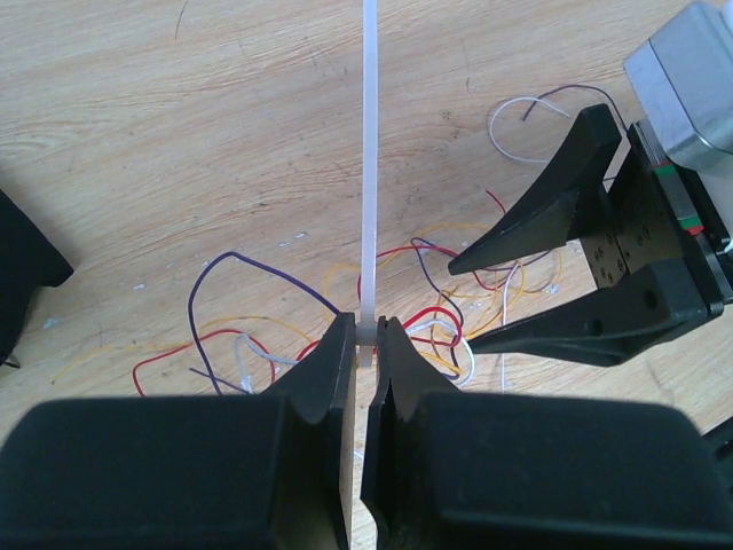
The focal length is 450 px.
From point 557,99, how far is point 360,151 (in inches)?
8.14

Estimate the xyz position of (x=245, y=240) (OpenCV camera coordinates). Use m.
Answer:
(-0.099, -0.030, 0.366)

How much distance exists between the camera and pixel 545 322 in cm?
21.3

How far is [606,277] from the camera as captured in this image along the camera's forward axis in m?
0.239

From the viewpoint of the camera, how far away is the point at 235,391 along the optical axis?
13.36 inches

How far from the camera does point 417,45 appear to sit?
0.430 meters

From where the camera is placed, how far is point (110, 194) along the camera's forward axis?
360mm

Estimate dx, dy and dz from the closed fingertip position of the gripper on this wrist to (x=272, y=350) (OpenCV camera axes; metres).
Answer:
(-0.068, 0.040, 0.200)

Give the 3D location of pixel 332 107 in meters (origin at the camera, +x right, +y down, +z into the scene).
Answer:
(-0.031, -0.153, 0.404)

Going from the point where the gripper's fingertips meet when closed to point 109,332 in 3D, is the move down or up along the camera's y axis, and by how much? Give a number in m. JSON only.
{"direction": "down", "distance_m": 0.025}

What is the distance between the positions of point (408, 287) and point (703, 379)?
0.276 m

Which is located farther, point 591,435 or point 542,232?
point 542,232

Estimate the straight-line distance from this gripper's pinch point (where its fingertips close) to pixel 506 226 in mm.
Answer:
128

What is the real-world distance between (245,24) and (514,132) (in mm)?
270

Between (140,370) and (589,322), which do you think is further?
(140,370)

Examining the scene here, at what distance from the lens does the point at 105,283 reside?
345 millimetres

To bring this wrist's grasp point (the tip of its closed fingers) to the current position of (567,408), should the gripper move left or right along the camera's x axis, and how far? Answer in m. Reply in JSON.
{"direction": "right", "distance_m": 0.021}

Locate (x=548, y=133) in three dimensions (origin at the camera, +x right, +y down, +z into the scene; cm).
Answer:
(17.4, -13.7, 42.7)

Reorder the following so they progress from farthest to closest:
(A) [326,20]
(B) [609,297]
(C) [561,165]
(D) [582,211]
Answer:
(A) [326,20] → (D) [582,211] → (C) [561,165] → (B) [609,297]

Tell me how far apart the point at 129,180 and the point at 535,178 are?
354mm

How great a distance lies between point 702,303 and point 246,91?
37.2cm

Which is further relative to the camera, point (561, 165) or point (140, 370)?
point (140, 370)

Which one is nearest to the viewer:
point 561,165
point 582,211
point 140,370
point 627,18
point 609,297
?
point 609,297

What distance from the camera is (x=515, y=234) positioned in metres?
0.240

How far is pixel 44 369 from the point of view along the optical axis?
0.325 m

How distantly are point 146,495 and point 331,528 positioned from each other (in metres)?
0.044

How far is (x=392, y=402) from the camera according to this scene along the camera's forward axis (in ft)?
0.249
